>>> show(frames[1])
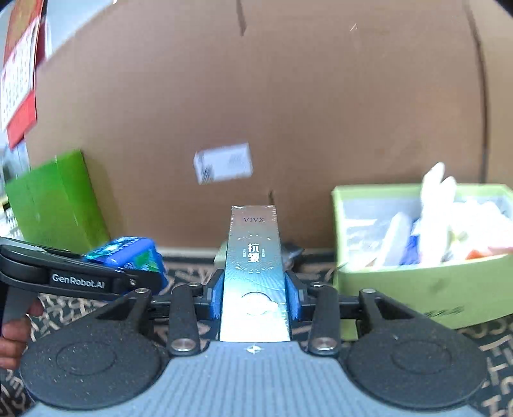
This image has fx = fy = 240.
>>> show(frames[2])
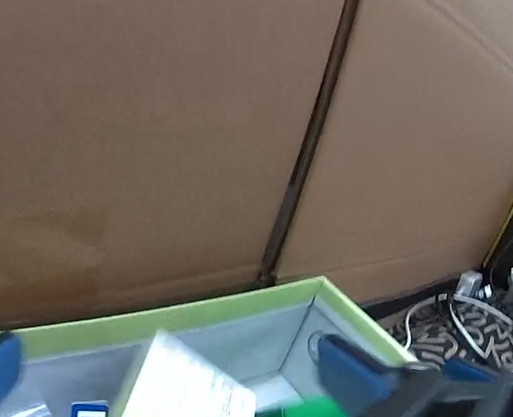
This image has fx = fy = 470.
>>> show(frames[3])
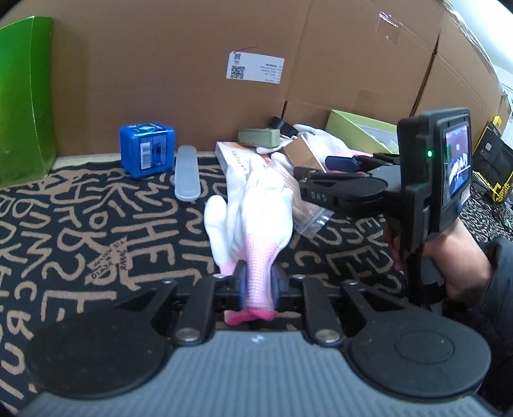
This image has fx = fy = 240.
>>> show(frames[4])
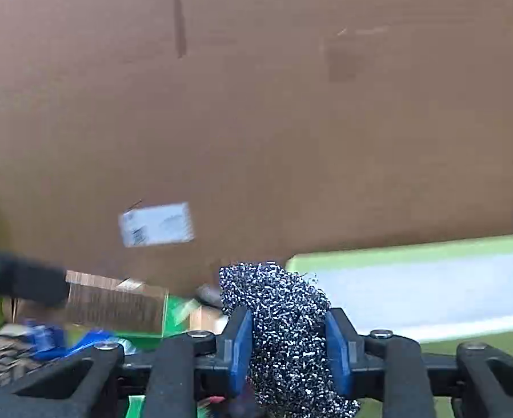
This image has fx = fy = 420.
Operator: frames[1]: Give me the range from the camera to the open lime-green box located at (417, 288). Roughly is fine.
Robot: ~0.14 metres
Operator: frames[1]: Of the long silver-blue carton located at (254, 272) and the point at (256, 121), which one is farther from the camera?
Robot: the point at (256, 121)
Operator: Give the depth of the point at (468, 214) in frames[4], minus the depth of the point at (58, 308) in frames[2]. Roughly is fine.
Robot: 0.18 metres
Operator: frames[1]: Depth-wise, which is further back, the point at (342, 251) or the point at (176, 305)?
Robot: the point at (342, 251)
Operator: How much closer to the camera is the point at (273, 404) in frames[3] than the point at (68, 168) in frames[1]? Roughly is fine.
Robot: 0.30 metres
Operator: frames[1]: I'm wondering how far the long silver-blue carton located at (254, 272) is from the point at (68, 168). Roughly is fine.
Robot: ~0.42 metres
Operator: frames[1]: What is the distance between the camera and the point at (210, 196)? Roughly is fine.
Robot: ~0.35 metres
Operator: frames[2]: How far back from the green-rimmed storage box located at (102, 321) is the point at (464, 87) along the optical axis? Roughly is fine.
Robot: ~0.18 metres
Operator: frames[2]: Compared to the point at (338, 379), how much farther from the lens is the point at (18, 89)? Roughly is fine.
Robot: ~0.03 metres
